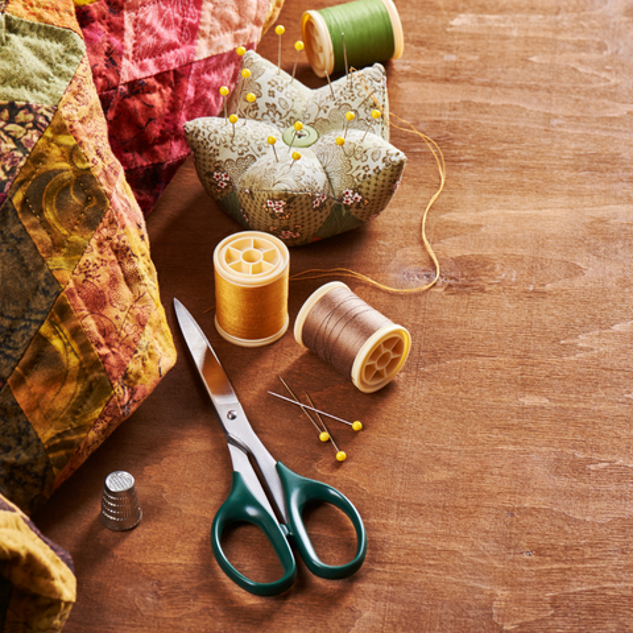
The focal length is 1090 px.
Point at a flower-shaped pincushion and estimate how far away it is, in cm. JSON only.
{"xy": [319, 165], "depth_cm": 54.5}
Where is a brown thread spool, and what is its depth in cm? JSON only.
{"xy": [352, 336], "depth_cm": 50.2}
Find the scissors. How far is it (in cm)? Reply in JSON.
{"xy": [253, 491], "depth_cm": 46.8}
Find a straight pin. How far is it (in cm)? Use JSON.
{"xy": [323, 413], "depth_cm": 50.5}
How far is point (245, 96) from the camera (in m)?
0.568
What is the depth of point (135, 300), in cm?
48.4
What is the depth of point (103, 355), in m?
0.464
